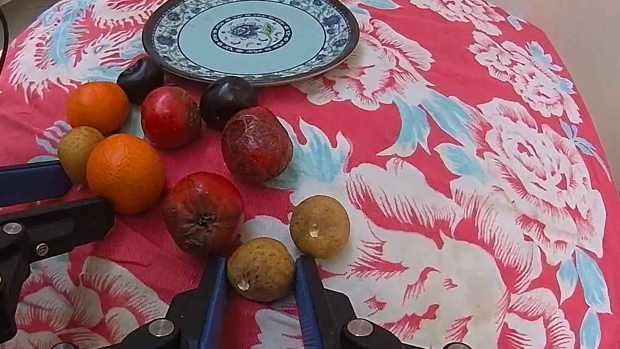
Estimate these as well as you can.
Which sits in front relative to the camera, the blue patterned plate or the small brown fruit?
The small brown fruit
Wider than 2 centimeters? I mean the blotched red apple.
Yes
Between the blotched red apple and the red floral tablecloth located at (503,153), which is further from where the shot was taken?
The red floral tablecloth
